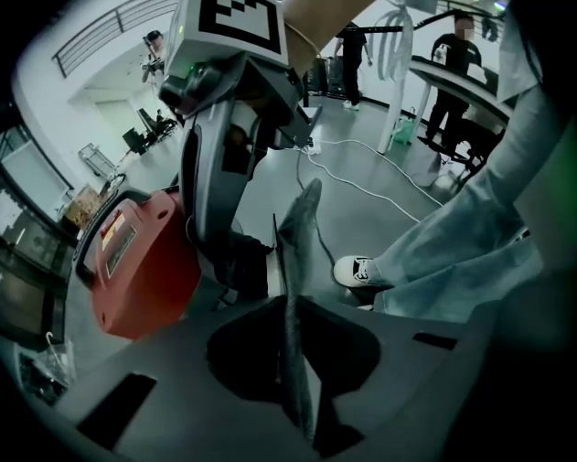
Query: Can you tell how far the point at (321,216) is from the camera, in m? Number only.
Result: 0.64
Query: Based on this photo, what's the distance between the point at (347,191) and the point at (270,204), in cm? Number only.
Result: 43
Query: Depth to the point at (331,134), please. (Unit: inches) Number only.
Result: 42
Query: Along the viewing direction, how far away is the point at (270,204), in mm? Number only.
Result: 704
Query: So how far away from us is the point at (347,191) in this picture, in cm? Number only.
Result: 71
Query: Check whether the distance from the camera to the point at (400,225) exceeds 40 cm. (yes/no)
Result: Yes.
